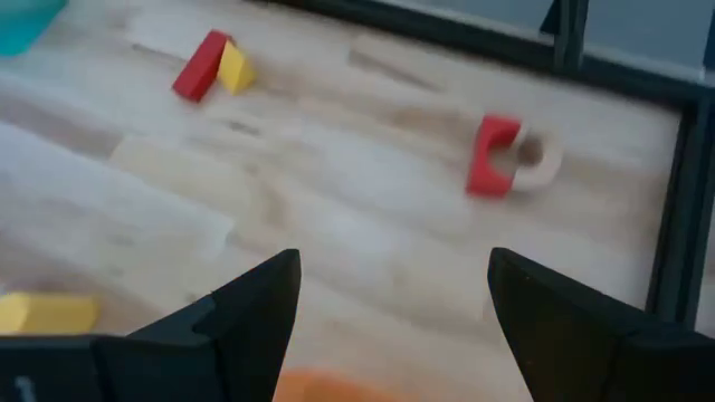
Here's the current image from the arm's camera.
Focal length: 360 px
Horizontally, the small red block at pixel column 192, row 84 falls on this side of the gripper in the photo: left
As viewed by the camera, the small yellow square block at pixel column 237, row 74 sits, relative to the gripper fingers, on the left.
Gripper direction (vertical, image) to get closer to the small red block at pixel column 192, row 84: up.
The vertical direction in the image that takes the gripper toward the small yellow square block at pixel column 237, row 74 is up.
